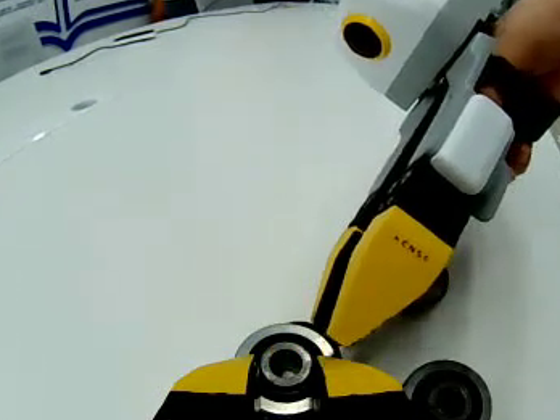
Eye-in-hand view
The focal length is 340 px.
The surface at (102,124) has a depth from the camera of 34.3cm.
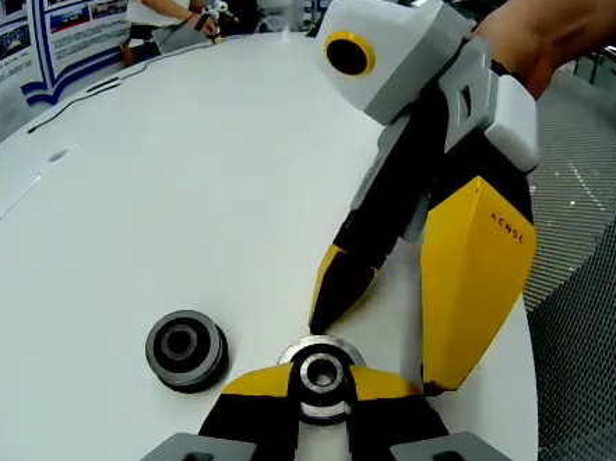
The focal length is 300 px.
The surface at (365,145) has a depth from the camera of 31.4cm.
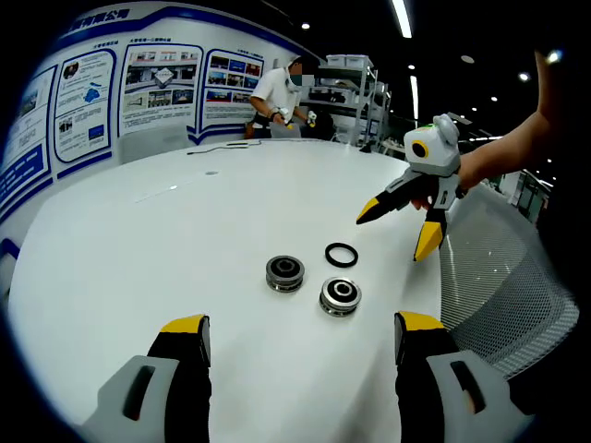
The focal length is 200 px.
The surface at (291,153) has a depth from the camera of 88.5cm.
